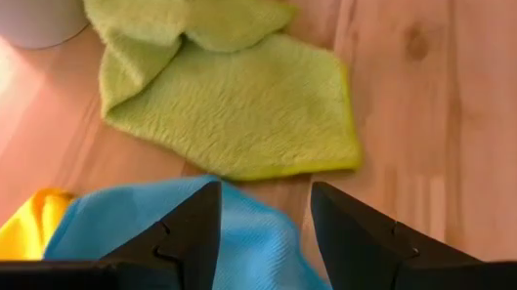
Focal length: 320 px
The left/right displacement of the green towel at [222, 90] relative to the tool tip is 2.6 centimeters left.
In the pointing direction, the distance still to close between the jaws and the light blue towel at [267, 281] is 4.3 centimeters.
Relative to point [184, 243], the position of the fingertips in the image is higher.
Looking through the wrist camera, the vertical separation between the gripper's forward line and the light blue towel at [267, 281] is 7.8 centimeters down.
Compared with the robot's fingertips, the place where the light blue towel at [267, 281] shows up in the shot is lower.
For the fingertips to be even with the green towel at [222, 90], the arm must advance 14.2 centimeters.
